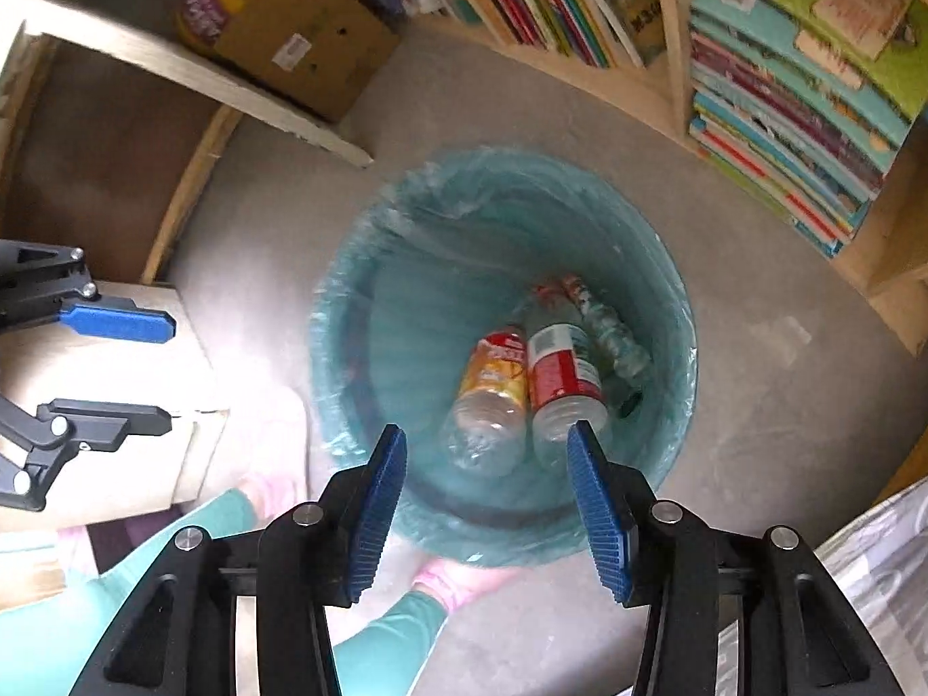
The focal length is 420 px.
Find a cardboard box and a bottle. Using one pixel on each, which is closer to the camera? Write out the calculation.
Cardboard box: at (304, 38), depth ≈ 48.6 cm
Bottle: at (485, 430), depth ≈ 33.6 cm
Compare the depths: 33.6 < 48.6
Answer: bottle
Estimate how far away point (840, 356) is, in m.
0.329
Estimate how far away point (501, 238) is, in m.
0.311
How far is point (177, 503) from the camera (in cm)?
80.5
